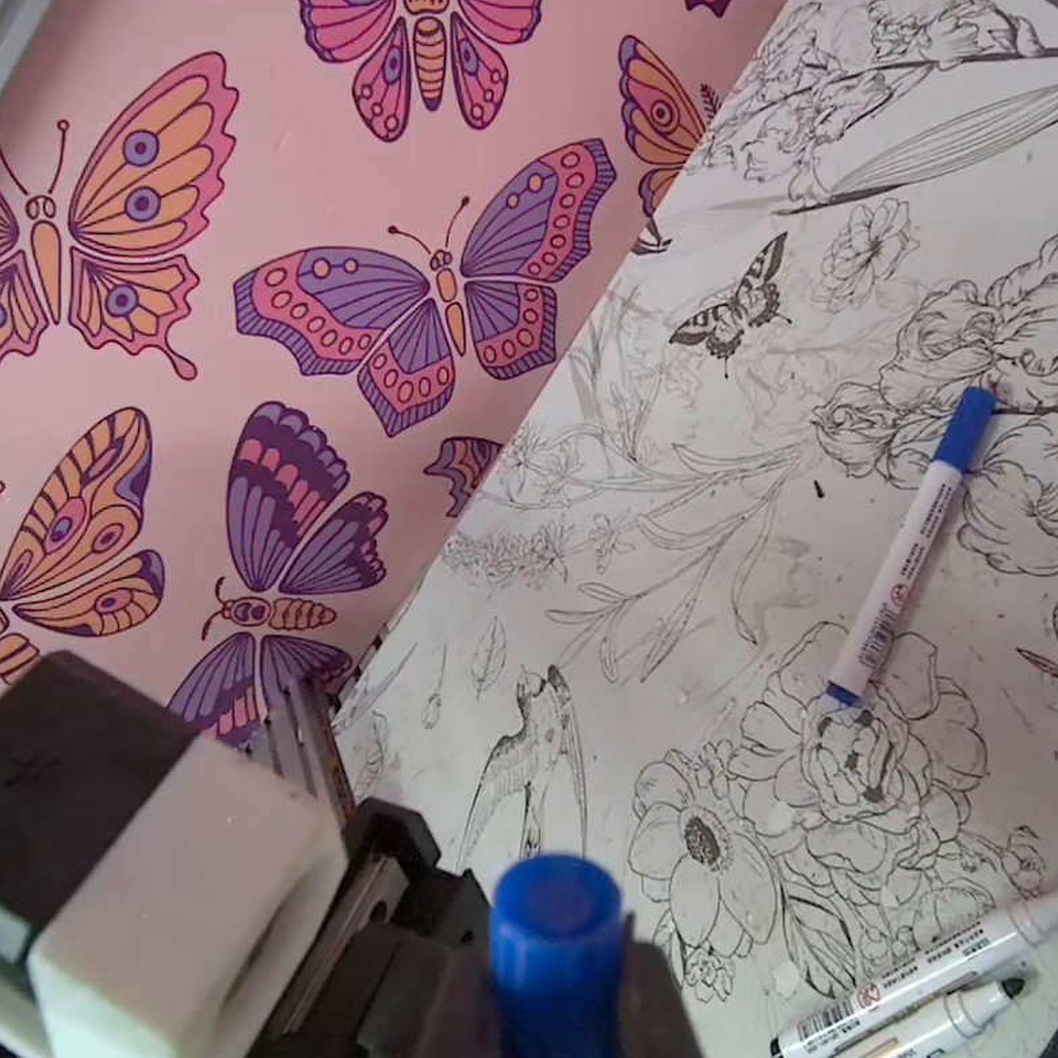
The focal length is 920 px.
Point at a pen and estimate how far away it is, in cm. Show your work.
Pixel: (866, 650)
Edges: (837, 705), (988, 392)
Size in pixels = sqrt((988 - 837)^2 + (705 - 392)^2) = 348 px
Real size ≈ 13.8 cm
Depth = focal length * real size / size in pixels = 920 * 13.8 / 348 = 36.5 cm
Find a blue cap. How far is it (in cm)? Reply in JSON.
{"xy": [560, 932], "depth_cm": 8.3}
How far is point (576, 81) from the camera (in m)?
0.672
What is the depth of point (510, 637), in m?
0.577
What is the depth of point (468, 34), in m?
0.630
